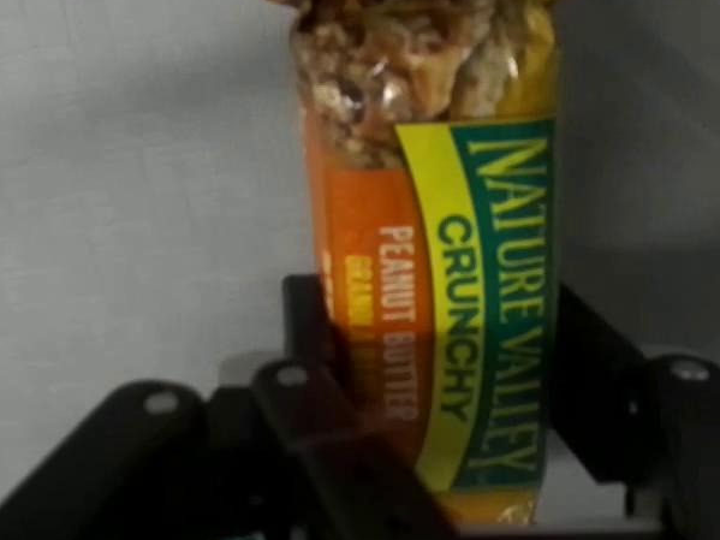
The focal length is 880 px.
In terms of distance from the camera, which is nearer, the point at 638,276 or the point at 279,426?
the point at 279,426

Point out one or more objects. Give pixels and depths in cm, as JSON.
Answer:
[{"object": "orange-and-green peanut butter granola bar", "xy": [439, 294], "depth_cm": 14.0}]

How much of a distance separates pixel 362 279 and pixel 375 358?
0.014 meters

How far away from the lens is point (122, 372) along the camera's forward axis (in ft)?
0.698

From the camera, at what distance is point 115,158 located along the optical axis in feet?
0.622

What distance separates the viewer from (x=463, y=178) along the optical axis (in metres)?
0.133

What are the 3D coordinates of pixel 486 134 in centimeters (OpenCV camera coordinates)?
(1.8, -2.0, 13.0)

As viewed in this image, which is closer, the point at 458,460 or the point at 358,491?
the point at 358,491

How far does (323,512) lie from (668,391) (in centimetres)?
5.2

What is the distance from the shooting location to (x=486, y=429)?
5.92 inches

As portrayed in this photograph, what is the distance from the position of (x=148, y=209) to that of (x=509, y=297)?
0.091 metres

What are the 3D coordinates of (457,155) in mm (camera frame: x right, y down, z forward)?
(14, -17, 131)

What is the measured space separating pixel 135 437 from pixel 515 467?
7.1cm

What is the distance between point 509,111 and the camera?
12.9 cm

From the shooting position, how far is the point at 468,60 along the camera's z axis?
127 mm

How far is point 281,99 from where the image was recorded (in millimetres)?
186

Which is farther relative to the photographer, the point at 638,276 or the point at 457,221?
the point at 638,276

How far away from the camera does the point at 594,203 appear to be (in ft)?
0.653
